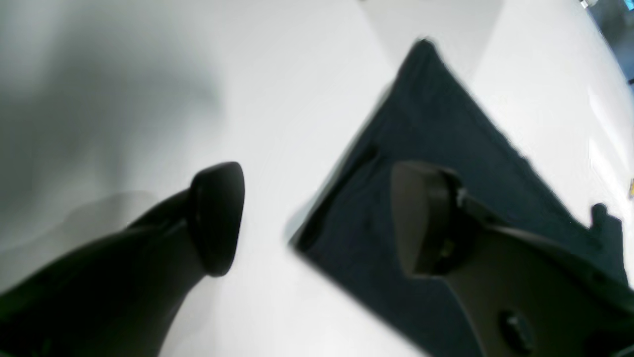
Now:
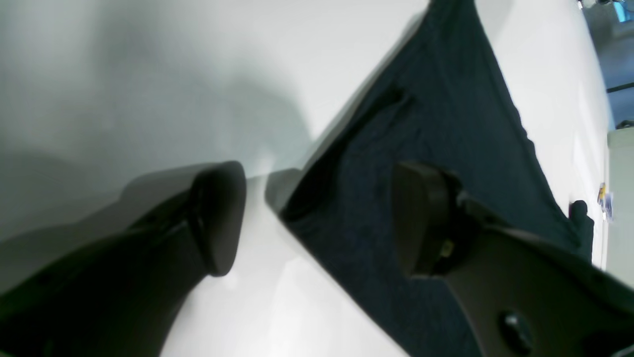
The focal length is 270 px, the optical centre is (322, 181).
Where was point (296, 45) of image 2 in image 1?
[292, 134]
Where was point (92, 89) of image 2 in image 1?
[174, 194]
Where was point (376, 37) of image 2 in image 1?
[353, 110]
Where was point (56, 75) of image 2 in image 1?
[155, 190]
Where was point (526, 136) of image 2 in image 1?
[517, 155]
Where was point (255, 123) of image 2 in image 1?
[269, 194]
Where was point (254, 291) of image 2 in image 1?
[278, 307]
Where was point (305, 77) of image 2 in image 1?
[300, 154]
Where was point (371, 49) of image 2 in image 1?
[349, 120]
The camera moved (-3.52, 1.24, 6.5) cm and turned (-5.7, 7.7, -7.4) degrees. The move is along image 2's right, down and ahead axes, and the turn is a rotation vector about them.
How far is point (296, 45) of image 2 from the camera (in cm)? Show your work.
Match in image 1: (292, 134)
Lens distortion: small
Without the rotation = (292, 134) rotated by (5.7, -7.7, 7.4) degrees = (262, 98)
Shift in y = 98 − 45 = 53 px
Pixels from centre = 98 − 181 = -83 px
Depth = (focal length × move down − pixels from centre × move ahead) / shift = (270 × 1.24 − (-83) × 6.5) / 53 = (334.8 − (-539.5)) / 53 = 874.3 / 53 = 16.5 cm
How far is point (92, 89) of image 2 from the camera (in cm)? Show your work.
Match in image 1: (174, 194)
Lens distortion: small
Without the rotation = (174, 194) rotated by (5.7, -7.7, 7.4) degrees = (123, 144)
Shift in y = 144 − 89 = 55 px
Pixels from centre = 144 − 181 = -37 px
Depth = (focal length × move down − pixels from centre × move ahead) / shift = (270 × 1.24 − (-37) × 6.5) / 55 = (334.8 − (-240.5)) / 55 = 575.3 / 55 = 10.5 cm
